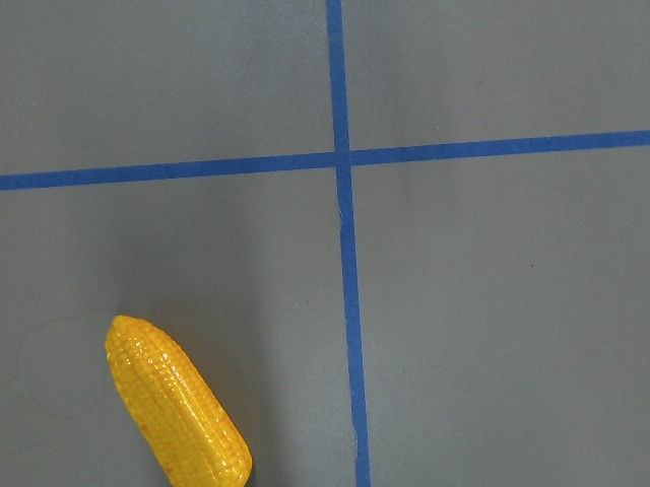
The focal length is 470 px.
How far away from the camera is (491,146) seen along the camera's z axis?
0.305 m

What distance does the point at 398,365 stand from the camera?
0.314 meters

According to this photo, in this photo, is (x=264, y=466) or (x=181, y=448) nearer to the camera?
(x=181, y=448)

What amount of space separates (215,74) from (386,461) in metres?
0.280

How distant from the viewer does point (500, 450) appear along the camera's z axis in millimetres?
316

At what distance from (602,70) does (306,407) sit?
29.3 centimetres

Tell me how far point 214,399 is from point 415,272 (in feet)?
0.505

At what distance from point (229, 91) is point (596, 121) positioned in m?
0.238

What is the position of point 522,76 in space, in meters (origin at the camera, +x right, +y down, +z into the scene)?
(0.128, -0.107, 0.302)

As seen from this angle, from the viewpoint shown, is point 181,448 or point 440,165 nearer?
point 181,448

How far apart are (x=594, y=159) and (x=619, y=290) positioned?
3.46 inches

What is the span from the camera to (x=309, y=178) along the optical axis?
0.307 meters

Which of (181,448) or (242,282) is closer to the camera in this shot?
(181,448)

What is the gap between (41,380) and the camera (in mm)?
316

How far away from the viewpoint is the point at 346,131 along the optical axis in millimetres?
305

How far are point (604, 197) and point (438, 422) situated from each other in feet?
0.606

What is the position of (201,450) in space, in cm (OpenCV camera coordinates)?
(-7.2, 12.3, 27.8)

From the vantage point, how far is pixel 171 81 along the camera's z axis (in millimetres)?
304

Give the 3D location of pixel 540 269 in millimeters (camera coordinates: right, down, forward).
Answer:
(143, 17, 309)

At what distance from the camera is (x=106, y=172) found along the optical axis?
0.308 meters

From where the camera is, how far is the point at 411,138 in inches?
12.01
